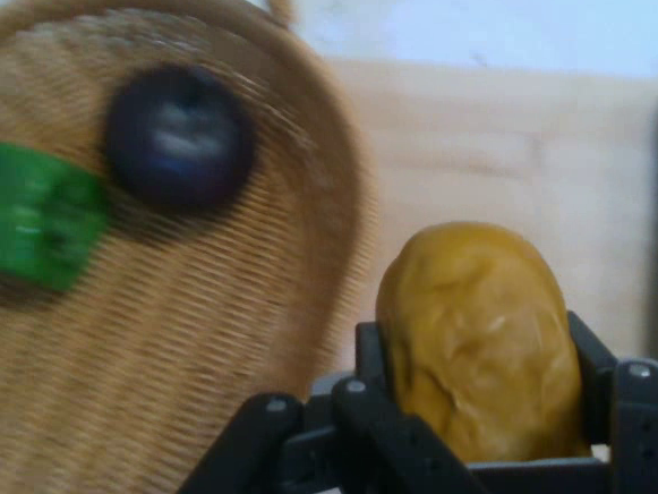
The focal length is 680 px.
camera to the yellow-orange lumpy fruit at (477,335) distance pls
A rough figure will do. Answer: 0.15m.
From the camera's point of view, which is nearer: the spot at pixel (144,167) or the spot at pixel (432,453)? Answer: The spot at pixel (432,453).
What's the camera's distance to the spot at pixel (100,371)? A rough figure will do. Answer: 0.37m.
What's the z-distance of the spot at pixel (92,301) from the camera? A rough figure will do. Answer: 0.38m.
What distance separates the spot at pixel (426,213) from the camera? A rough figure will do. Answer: 0.38m.
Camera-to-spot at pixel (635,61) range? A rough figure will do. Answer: 0.39m.
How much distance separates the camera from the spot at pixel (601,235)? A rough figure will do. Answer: 0.37m.
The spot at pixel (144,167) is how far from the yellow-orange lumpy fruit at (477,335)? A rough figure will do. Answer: 0.23m.
